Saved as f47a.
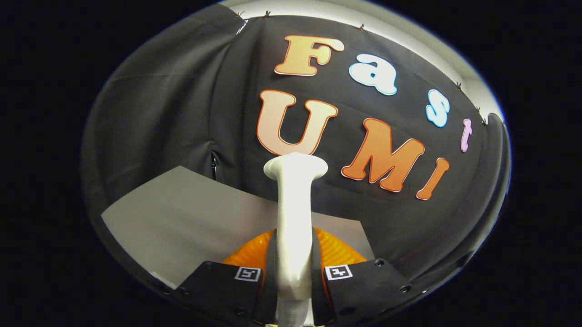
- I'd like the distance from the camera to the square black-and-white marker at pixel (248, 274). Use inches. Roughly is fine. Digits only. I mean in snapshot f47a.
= 2
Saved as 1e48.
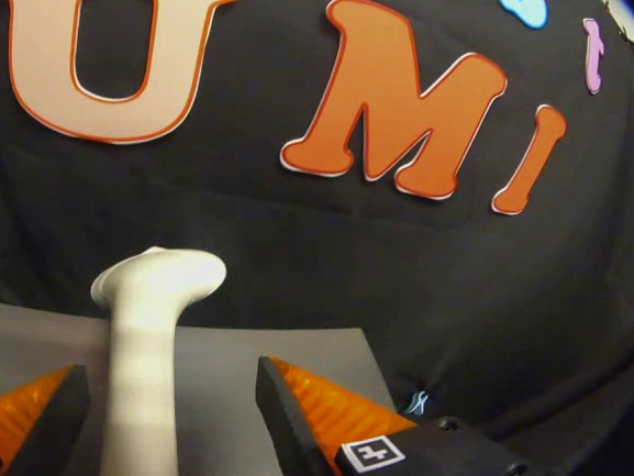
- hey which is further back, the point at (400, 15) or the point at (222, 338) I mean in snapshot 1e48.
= point at (400, 15)
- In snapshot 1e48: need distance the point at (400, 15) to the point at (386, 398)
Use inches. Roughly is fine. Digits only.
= 21
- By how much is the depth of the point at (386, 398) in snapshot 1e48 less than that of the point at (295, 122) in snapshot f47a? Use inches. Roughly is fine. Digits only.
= 15
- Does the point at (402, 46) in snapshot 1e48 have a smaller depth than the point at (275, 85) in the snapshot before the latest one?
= Yes
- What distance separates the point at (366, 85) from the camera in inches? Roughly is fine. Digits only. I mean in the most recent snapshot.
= 20
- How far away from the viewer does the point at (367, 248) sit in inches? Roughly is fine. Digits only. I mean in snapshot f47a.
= 10
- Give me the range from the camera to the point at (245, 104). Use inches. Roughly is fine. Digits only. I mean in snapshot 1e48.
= 19
